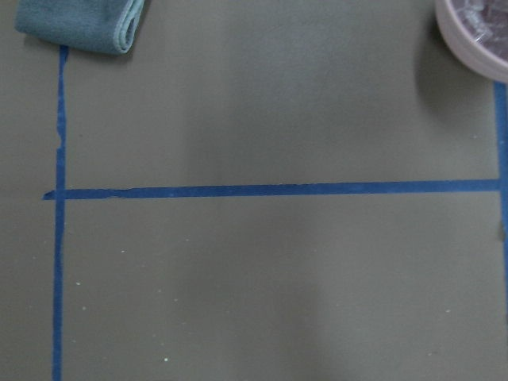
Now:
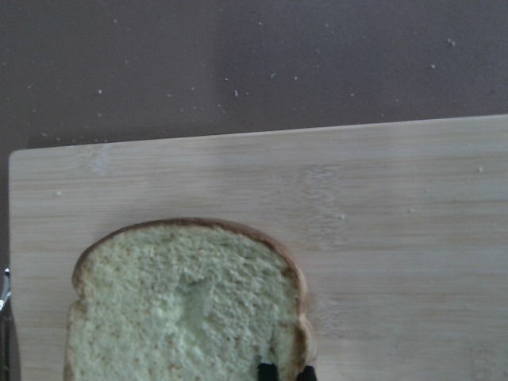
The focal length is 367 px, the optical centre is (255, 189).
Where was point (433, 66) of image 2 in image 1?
out of view
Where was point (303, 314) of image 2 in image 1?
out of view
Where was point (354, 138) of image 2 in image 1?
out of view
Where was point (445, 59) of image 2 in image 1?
out of view
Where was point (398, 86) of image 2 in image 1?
out of view
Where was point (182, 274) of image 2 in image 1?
out of view
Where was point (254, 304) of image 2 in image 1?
out of view
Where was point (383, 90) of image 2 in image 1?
out of view
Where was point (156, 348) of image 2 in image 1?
out of view
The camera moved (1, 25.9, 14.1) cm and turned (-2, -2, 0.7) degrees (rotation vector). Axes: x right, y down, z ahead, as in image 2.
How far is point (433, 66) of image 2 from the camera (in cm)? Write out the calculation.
Same point in image 1: out of view, so can't triangulate
Depth by eye ~ 17.3 cm
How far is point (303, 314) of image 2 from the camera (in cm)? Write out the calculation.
Same point in image 1: out of view, so can't triangulate
Depth by eye ~ 14.9 cm
